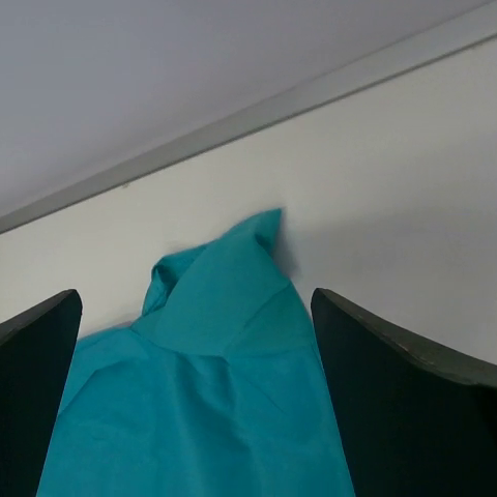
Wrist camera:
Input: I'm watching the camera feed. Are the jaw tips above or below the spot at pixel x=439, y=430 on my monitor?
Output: above
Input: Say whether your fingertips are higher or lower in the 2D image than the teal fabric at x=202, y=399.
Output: higher
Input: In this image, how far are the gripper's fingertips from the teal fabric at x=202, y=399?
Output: 19cm
